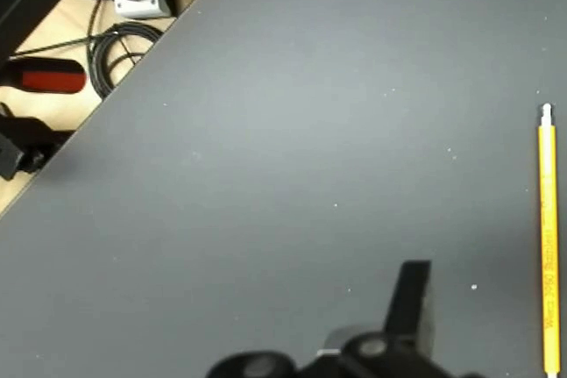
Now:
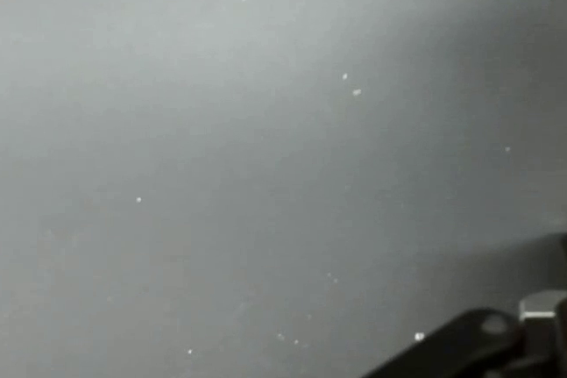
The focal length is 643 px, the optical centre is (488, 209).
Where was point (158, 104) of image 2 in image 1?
[353, 158]
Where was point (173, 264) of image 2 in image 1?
[348, 241]
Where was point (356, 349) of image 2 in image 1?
[439, 293]
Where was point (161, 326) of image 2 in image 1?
[335, 275]
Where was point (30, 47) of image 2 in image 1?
[294, 126]
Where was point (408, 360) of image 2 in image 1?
on the gripper
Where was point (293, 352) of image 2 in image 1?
hidden
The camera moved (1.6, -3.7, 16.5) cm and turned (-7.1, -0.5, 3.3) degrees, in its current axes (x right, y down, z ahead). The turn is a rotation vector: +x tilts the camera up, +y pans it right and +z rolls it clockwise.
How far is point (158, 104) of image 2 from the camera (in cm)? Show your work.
Match in image 1: (353, 158)
Lens distortion: small
With the camera's turn undone = (353, 158) rotated by (7.1, 0.5, -3.3) degrees = (352, 85)
Parallax in x = 352 - 158 = 194 px
Pixels from centre = 352 - 488 = -136 px
Depth = (focal length * move right - pixels from centre * move ahead) / parallax = (643 * 1.6 - (-136) * 16.5) / 194 = (1028.8 - (-2244)) / 194 = 3272.8 / 194 = 16.9 cm
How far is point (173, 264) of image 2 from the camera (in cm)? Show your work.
Match in image 1: (348, 241)
Lens distortion: small
With the camera's turn undone = (348, 241) rotated by (7.1, 0.5, -3.3) degrees = (354, 169)
Parallax in x = 354 - 173 = 181 px
Pixels from centre = 354 - 488 = -134 px
Depth = (focal length * move right - pixels from centre * move ahead) / parallax = (643 * 1.6 - (-134) * 16.5) / 181 = (1028.8 - (-2211)) / 181 = 3239.8 / 181 = 17.9 cm
